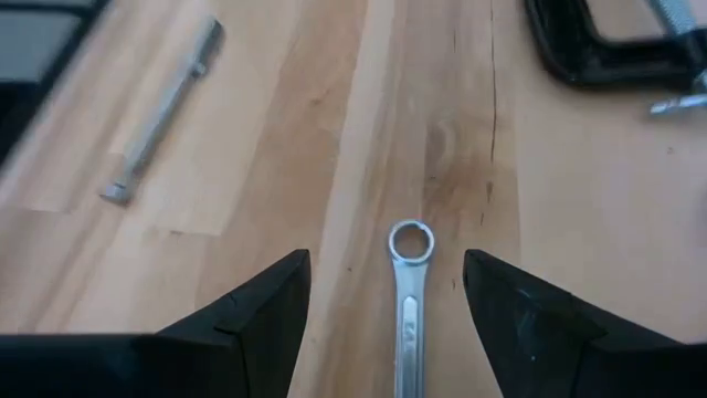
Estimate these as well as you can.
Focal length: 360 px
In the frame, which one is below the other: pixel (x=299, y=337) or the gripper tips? pixel (x=299, y=337)
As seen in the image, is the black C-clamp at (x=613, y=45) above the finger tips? yes
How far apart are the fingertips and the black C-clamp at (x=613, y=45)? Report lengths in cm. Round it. ~17 centimeters
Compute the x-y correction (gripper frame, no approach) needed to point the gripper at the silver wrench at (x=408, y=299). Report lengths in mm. 12 millimeters right; 35 millimeters down
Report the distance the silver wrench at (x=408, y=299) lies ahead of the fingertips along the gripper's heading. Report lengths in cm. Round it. ~3 centimeters
